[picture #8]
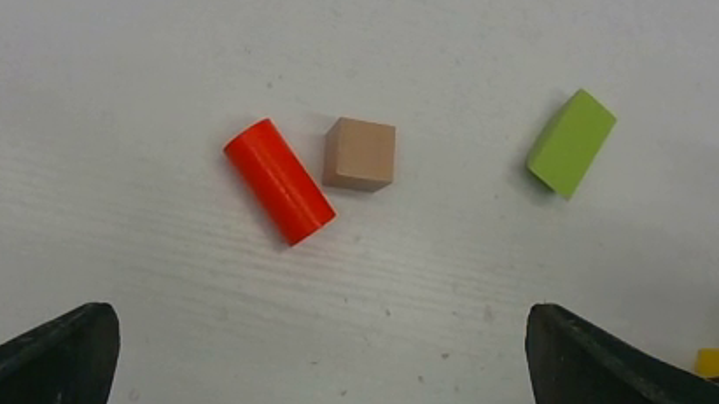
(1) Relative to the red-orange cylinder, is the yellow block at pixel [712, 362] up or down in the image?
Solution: Down.
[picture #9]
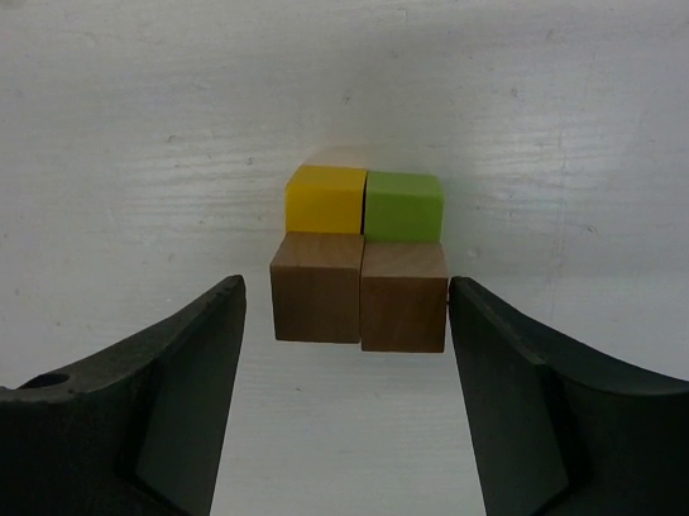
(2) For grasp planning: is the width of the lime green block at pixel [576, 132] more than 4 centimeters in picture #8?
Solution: No.
